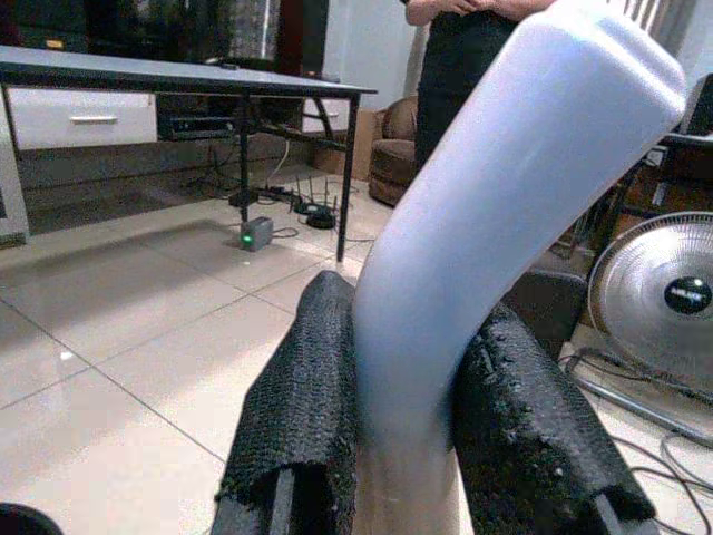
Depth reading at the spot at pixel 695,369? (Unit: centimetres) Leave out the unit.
107.1
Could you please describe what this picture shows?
A gripper with black textured jaws holds a pale, bent, smooth object in a room with a tiled floor, a desk, a fan and a person standing in the background.
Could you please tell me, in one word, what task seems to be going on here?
Grasping
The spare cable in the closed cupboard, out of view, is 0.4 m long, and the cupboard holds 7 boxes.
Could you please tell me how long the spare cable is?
The spare cable is 0.4 m long.
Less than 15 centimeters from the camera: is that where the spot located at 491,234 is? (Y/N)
Y.
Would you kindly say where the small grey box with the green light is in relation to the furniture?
The small grey box with the green light is on the floor next to a leg of the desk.
